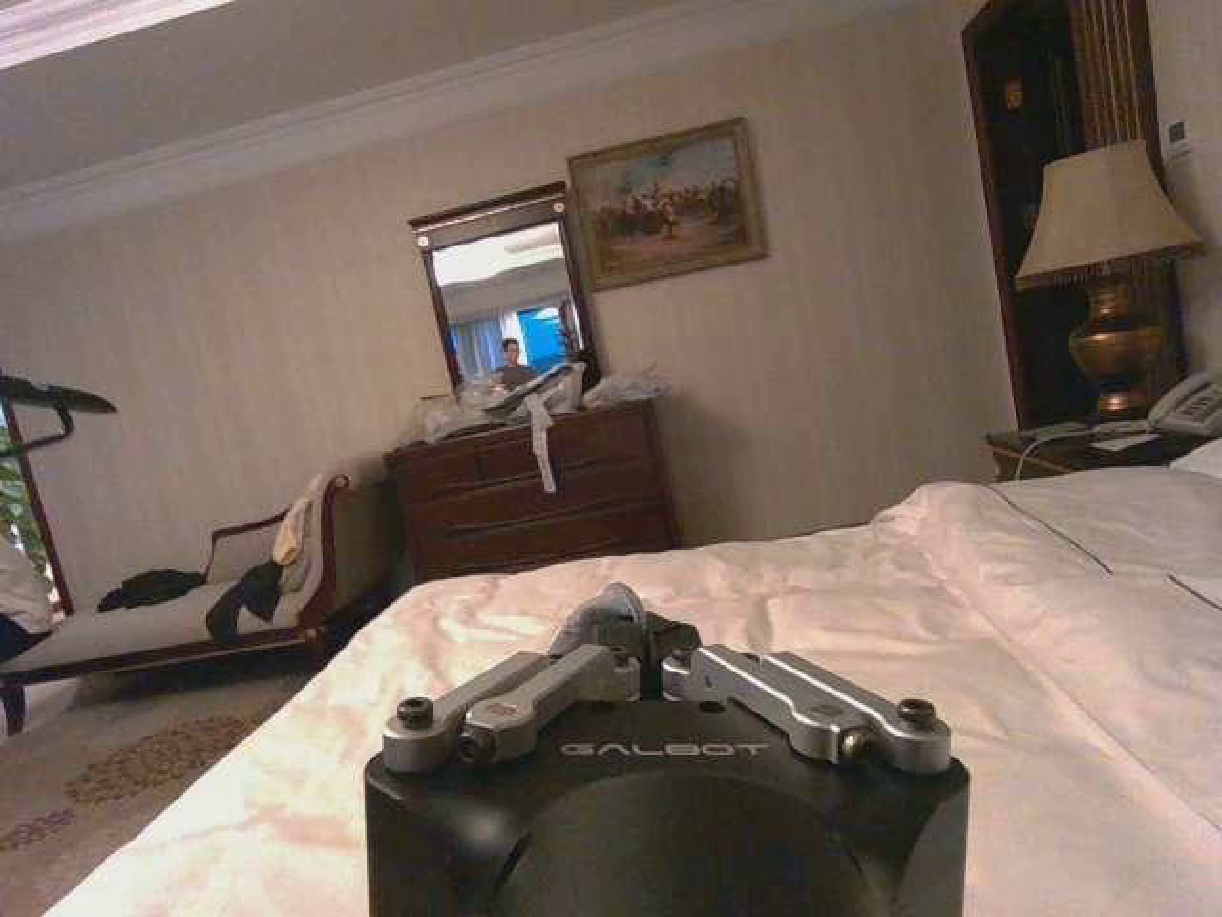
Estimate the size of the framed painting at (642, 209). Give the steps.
True size ≈ 80.7 cm
Opposite edges: (581, 222), (755, 187)
Apparent size = √((755 - 581)² + (222 - 187)²) = 177 px
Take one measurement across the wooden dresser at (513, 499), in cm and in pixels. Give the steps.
True size ≈ 115.0 cm
Opposite edges: (403, 519), (665, 473)
Apparent size = √((665 - 403)² + (519 - 473)²) = 266 px
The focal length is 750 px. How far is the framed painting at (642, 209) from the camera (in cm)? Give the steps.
Distance from the camera = focal length × true size / apparent size = 750 × 80.7 / 177 = 341.9 cm
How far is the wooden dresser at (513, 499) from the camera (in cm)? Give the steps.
Distance from the camera = focal length × true size / apparent size = 750 × 115.0 / 266 = 324.2 cm
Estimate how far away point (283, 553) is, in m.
3.104
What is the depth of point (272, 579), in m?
3.180
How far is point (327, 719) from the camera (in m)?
1.091
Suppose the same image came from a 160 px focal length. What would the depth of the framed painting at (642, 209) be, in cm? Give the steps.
Distance from the camera = focal length × true size / apparent size = 160 × 80.7 / 177 = 72.9 cm
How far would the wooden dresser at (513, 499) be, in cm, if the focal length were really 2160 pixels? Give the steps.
Distance from the camera = focal length × true size / apparent size = 2160 × 115.0 / 266 = 933.8 cm
